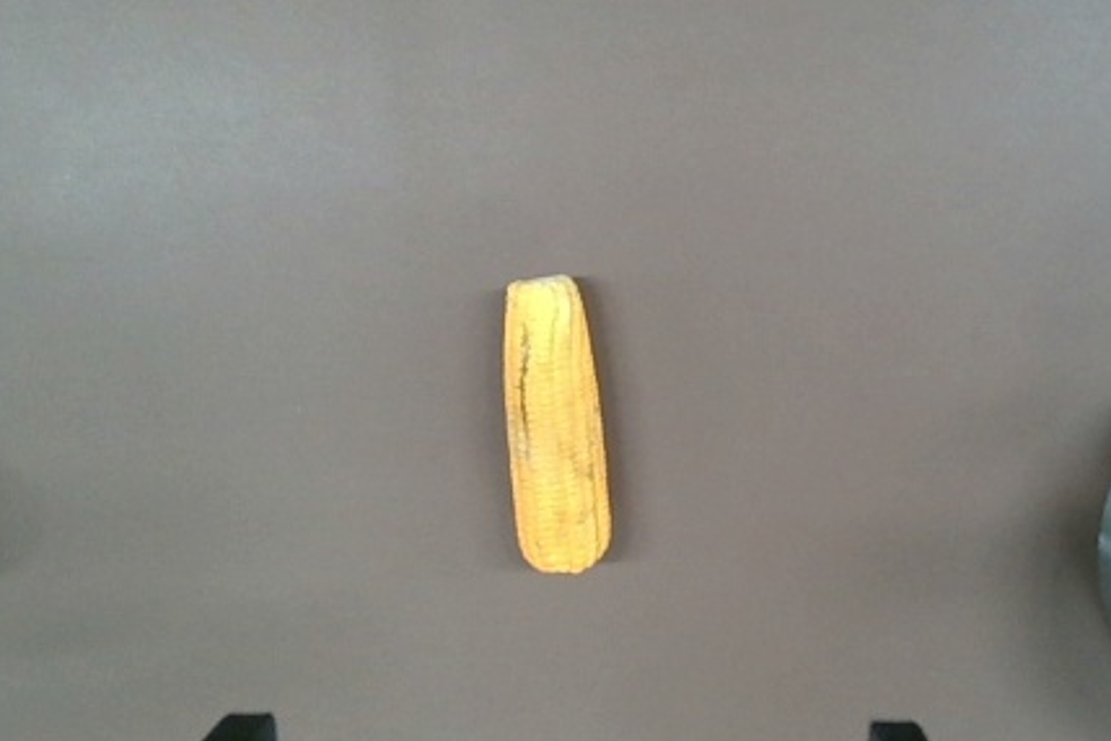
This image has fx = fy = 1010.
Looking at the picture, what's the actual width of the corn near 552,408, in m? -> Just about 0.05m.
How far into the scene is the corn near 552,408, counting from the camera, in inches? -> Looks like 20in.
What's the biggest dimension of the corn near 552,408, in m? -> Looks like 0.15m.
